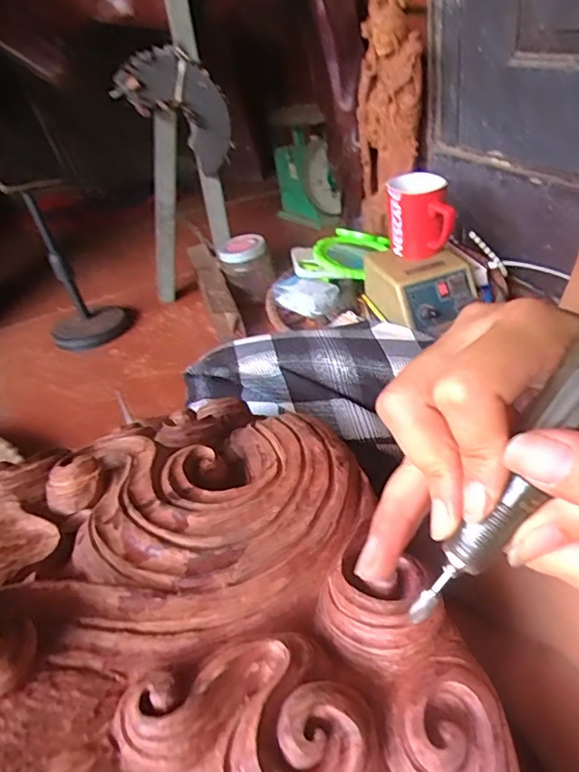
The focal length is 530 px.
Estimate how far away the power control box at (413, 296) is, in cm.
73.9
